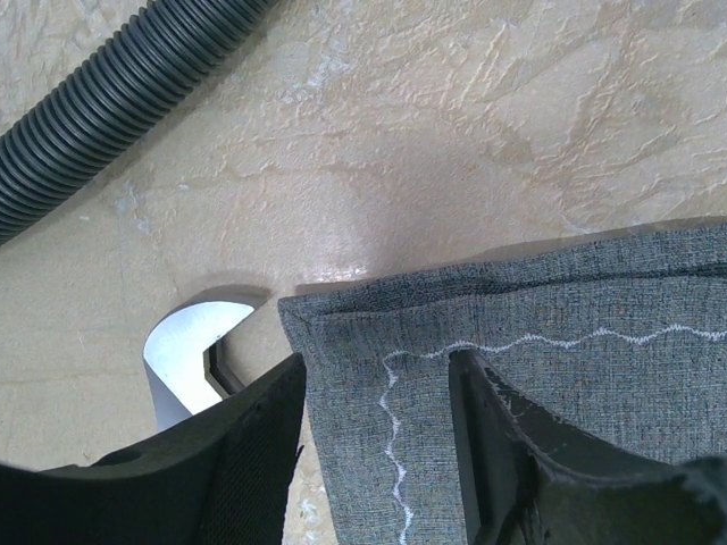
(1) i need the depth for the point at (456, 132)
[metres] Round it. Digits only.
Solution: 0.16
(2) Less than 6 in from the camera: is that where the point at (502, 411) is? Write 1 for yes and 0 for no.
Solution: 1
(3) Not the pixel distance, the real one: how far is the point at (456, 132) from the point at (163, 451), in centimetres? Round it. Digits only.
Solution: 12
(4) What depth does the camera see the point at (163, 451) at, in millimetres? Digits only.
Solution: 79
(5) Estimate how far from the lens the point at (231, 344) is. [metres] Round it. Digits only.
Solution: 0.19
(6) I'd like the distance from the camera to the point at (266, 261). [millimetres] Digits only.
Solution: 178
